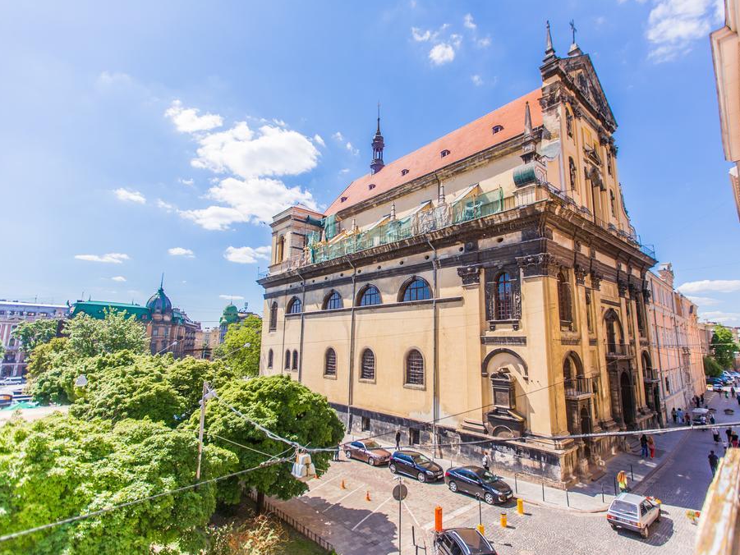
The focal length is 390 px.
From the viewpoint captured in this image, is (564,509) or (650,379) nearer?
(564,509)

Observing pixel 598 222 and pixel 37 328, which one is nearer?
pixel 598 222

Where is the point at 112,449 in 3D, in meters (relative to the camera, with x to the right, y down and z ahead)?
(-6.67, 4.48, 10.56)

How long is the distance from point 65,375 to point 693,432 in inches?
1693

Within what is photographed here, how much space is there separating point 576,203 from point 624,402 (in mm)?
12948

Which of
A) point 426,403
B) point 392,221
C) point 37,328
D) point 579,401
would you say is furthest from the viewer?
point 37,328

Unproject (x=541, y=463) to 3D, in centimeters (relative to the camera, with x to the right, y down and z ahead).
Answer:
(775, 834, 1714)

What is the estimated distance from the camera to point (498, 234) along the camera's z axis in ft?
66.4

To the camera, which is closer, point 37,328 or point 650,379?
point 650,379

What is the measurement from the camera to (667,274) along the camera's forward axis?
38.8 m

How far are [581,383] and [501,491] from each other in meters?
7.17

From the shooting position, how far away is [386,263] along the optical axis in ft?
85.4

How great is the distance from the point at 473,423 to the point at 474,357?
10.9 feet

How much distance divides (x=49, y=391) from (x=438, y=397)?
24732 millimetres

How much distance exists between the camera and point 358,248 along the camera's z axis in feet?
93.8

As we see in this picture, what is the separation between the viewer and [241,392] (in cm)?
1525

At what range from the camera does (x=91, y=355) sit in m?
35.5

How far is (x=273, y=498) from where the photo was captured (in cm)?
1719

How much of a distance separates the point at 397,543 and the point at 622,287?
70.8 feet

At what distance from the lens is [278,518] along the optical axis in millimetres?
14694

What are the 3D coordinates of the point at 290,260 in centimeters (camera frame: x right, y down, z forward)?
(-700, -154, 3524)

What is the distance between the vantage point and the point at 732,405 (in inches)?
1532

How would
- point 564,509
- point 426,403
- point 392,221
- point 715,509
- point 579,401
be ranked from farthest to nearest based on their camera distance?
1. point 392,221
2. point 426,403
3. point 579,401
4. point 564,509
5. point 715,509
